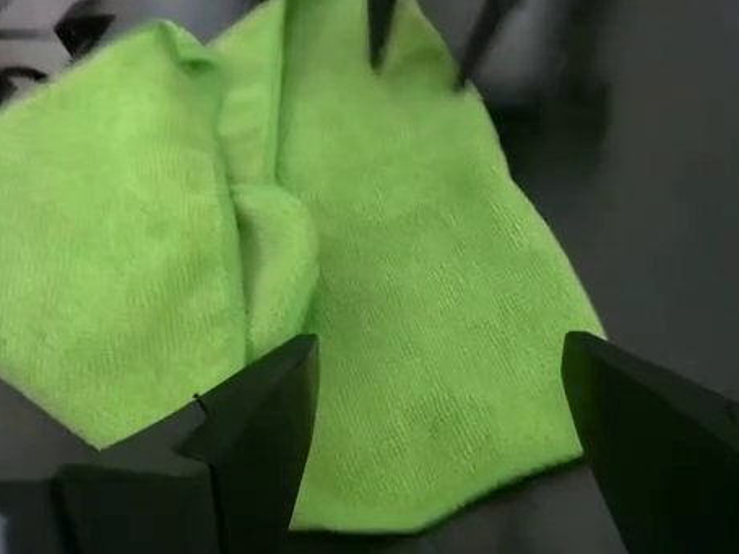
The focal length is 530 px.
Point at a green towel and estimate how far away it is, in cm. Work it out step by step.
Position in the image: (371, 251)
Edges: (50, 412), (504, 163)
Apparent size = sqrt((504 - 50)^2 + (412 - 163)^2) = 518 px
Physical size ≈ 17.6 cm
Depth = focal length * physical size / apparent size = 530 * 17.6 / 518 = 18.0 cm
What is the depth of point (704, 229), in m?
0.205
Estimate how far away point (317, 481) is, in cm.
15.1
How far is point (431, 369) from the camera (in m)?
0.167
